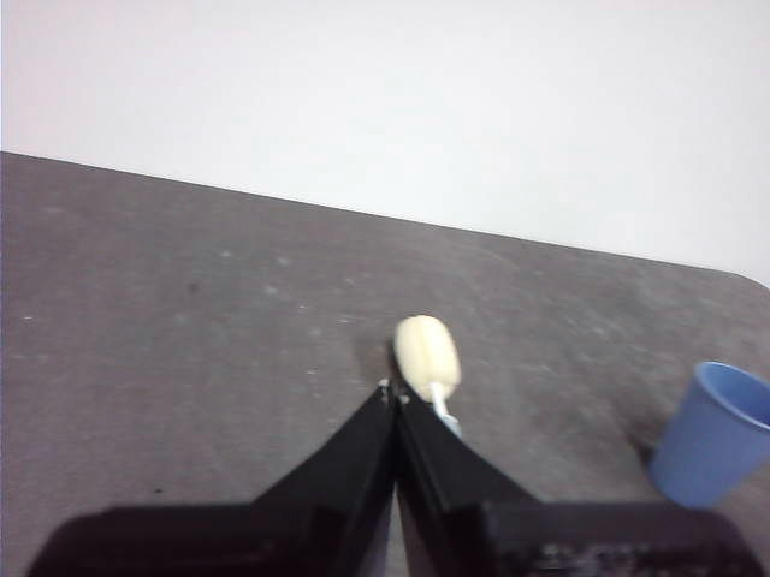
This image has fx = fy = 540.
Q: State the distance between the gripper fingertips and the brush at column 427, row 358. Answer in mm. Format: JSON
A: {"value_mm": 351}
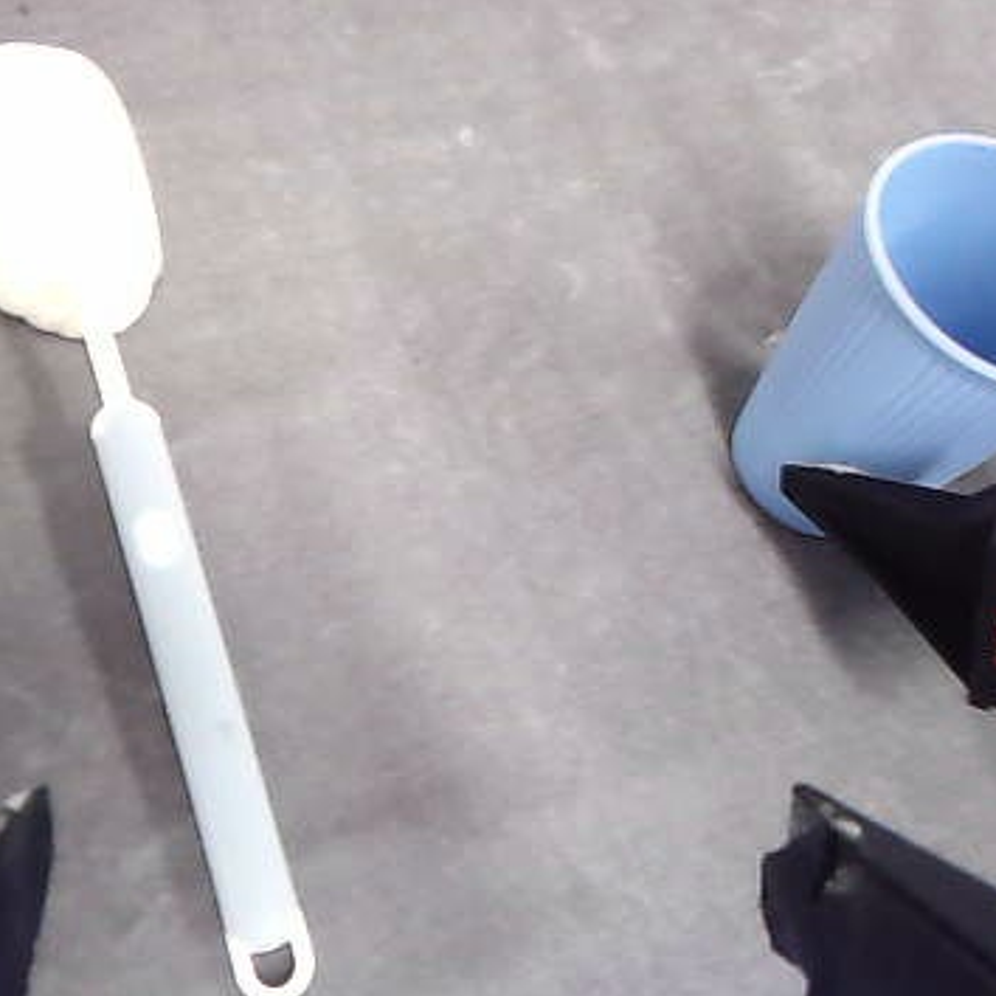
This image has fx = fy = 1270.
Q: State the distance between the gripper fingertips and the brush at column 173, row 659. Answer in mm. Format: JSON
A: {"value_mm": 208}
